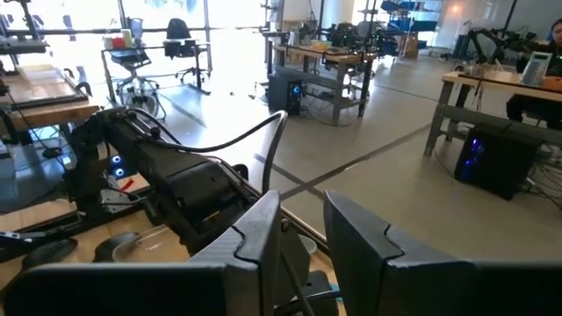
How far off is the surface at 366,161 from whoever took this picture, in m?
2.8 m.
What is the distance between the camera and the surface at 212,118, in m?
3.7 m.
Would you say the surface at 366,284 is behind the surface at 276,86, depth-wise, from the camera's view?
No.
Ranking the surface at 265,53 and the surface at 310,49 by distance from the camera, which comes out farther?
The surface at 265,53.
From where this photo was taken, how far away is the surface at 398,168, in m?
2.7 m.
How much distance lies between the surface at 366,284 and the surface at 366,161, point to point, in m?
2.9 m.
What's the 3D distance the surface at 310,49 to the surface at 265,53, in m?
1.2 m.
